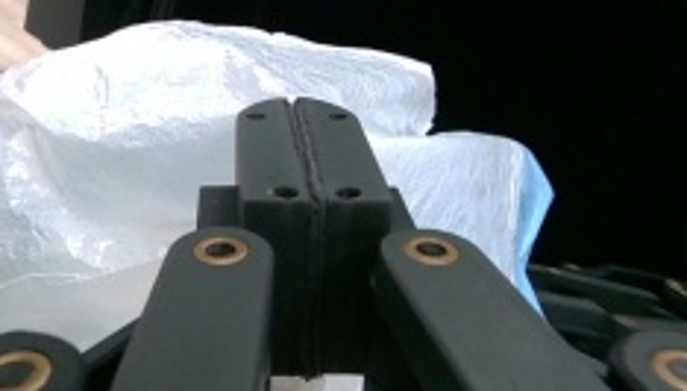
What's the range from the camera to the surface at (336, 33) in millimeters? 1434 mm.
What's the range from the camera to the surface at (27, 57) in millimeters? 2234 mm.
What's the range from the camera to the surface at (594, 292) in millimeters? 296 mm.
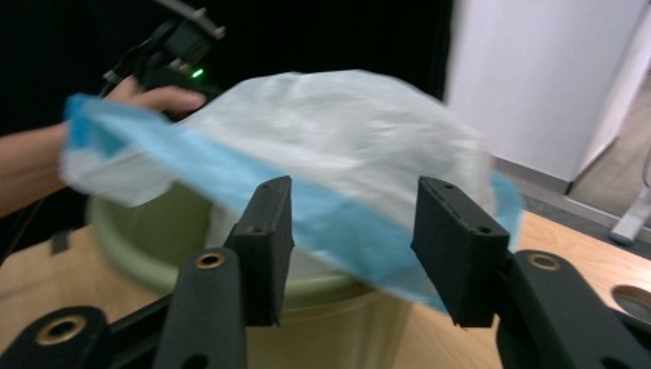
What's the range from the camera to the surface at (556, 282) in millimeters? 62 mm.
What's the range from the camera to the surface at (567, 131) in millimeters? 1528 mm.
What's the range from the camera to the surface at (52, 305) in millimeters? 358 mm.
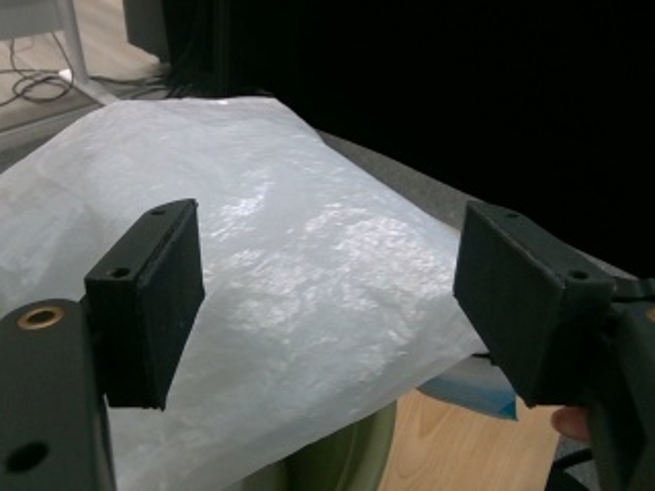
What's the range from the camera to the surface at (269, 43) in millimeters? 1577 mm.
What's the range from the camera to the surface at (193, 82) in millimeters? 1929 mm.
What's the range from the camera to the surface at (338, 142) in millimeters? 1661 mm.
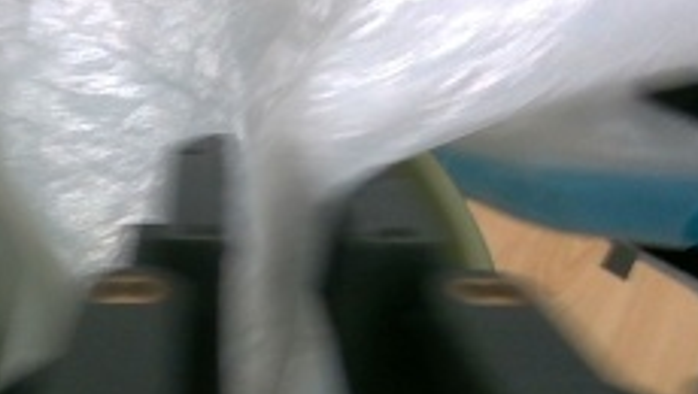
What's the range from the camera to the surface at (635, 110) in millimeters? 247 mm.
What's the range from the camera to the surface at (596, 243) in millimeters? 565 mm.
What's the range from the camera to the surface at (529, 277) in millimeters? 504 mm.
